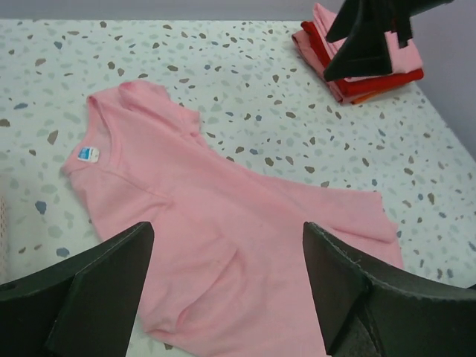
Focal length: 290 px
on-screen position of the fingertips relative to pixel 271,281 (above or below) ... above
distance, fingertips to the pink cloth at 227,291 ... 275 mm
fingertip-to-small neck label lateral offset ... 226 mm to the left
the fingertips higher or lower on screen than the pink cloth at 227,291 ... higher
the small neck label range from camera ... 439 mm
